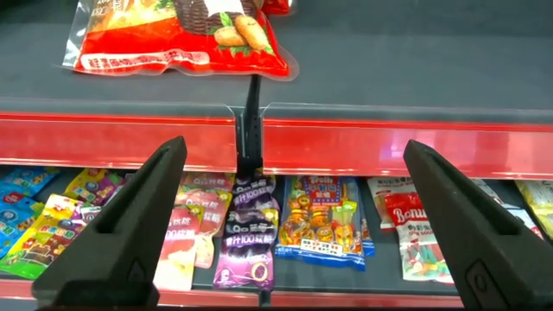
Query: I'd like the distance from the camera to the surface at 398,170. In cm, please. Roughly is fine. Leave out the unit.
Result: 23
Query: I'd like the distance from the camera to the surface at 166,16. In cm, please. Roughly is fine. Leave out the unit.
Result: 23
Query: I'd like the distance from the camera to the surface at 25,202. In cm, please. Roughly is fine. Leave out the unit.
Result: 65
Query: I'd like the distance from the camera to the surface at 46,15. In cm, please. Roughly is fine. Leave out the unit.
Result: 32
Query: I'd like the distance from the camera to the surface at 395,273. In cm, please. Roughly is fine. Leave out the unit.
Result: 55
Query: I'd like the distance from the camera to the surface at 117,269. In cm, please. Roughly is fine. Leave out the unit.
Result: 7
